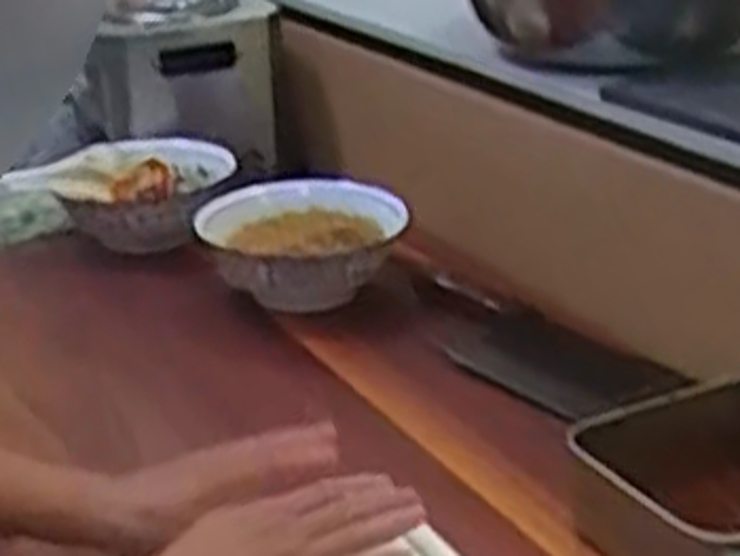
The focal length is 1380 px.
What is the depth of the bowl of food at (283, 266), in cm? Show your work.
Edge pixels: (192, 221), (410, 221)
Real size ≈ 19.9 cm
Size in pixels = 410 - 192 = 218 px
Distance = focal length · real size / size in pixels = 1380 · 19.9 / 218 = 126.0 cm
